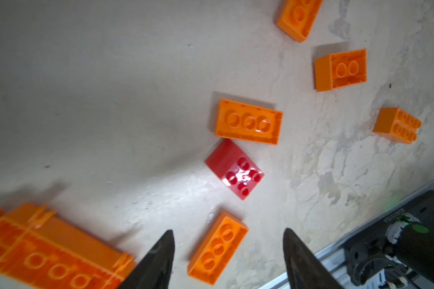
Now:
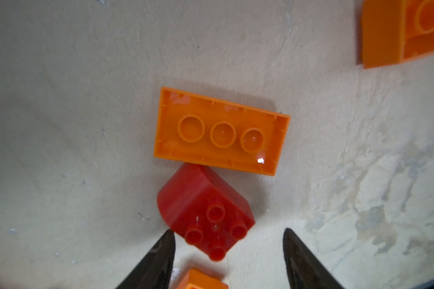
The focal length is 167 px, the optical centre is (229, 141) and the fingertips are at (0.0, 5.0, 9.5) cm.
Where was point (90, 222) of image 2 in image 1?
[161, 177]
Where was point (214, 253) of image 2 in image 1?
[242, 193]
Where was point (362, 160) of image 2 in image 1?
[319, 142]
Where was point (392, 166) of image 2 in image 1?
[334, 147]
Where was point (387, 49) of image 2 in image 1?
[325, 83]
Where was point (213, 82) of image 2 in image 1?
[243, 94]
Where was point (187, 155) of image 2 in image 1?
[232, 134]
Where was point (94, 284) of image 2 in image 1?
[156, 226]
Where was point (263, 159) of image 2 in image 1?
[270, 136]
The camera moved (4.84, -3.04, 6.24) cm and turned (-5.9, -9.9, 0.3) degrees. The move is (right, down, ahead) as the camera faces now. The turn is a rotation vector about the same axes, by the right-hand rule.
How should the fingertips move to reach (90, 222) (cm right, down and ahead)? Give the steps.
Match in image 1: (161, 177)
Lens distortion: small
Corrected for the turn = (161, 177) rotated by (5.9, 9.9, -0.3) degrees = (194, 158)
Shift in x = 194 - 90 = 104 px
Pixels from centre = 194 - 229 = -35 px
Depth = (focal length · move right - pixels from centre · move ahead) / shift = (167 · 4.84 - (-35) · 6.24) / 104 = (808.28 - (-218.4)) / 104 = 1026.68 / 104 = 9.9 cm
Right of the camera ≈ -8.3 cm
Down from the camera ≈ 4.5 cm
Offset = (right, down, depth) - fingertips = (-8.3, 4.5, 9.9) - (0.0, 5.0, 9.5) = (-8.3, -0.5, 0.4) cm
Between the fingers? no
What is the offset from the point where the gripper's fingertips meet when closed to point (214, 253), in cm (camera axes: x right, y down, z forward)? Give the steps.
Match in image 1: (242, 193)
Lens distortion: small
Corrected for the turn = (242, 193) rotated by (5.9, 9.9, -0.3) degrees = (271, 176)
Shift in y = 176 - 253 = -77 px
Pixels from centre = 176 - 141 = 35 px
Depth = (focal length · move down - pixels from centre · move ahead) / shift = (167 · (-3.04) - 35 · 6.24) / (-77) = (-507.68 - 218.4) / (-77) = -726.08 / (-77) = 9.4 cm
Right of the camera ≈ -0.9 cm
Down from the camera ≈ 5.9 cm
Offset = (right, down, depth) - fingertips = (-0.9, 5.9, 9.4) - (0.0, 5.0, 9.5) = (-0.9, 0.9, -0.1) cm
Between the fingers? yes
